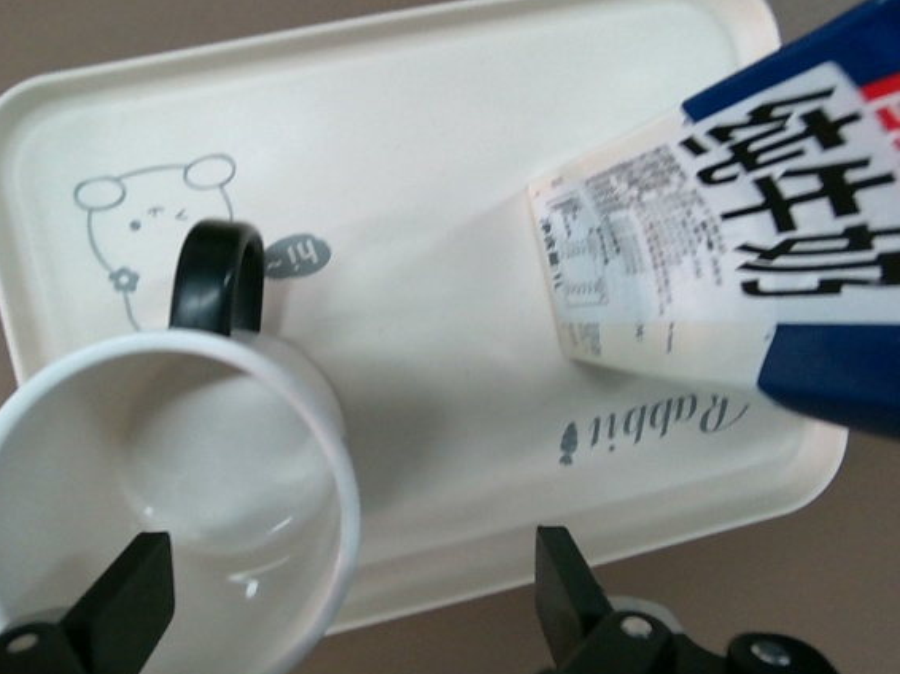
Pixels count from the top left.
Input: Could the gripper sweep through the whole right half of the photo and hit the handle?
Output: No
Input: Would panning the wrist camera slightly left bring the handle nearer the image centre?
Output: Yes
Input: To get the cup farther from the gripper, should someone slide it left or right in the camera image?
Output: Left
